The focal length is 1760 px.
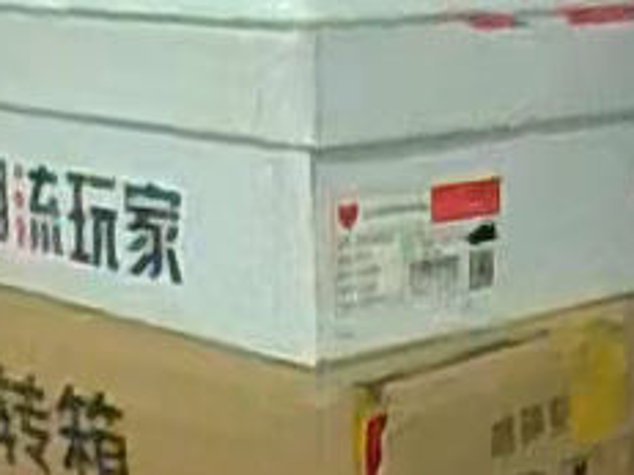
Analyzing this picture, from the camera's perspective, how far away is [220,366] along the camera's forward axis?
623 mm

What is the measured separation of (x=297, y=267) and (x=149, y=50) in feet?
0.309

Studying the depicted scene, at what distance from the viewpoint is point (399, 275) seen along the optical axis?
0.646 m

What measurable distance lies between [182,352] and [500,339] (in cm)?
11.8

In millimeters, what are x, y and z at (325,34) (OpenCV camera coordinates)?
(3, -68, 590)

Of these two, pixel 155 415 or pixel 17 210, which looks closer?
pixel 155 415

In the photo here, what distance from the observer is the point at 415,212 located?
63.6 cm

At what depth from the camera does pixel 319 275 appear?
0.624 metres

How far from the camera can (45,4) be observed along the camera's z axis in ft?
2.190

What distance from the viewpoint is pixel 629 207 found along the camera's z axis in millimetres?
724

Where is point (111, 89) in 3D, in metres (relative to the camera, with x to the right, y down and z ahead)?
(-0.078, -0.056, 0.673)

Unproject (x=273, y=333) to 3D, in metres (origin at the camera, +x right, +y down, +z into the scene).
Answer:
(-0.016, 0.035, 0.634)

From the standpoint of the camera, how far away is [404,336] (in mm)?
634

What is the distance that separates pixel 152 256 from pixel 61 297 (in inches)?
2.61

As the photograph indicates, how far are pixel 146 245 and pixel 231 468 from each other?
9.4 centimetres

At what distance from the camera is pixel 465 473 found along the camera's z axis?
24.29 inches

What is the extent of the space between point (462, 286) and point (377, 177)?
7.2 centimetres

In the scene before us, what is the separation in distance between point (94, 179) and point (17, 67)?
0.078 meters

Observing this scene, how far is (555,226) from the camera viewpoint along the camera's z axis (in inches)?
27.02

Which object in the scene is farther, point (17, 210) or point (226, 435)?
point (17, 210)
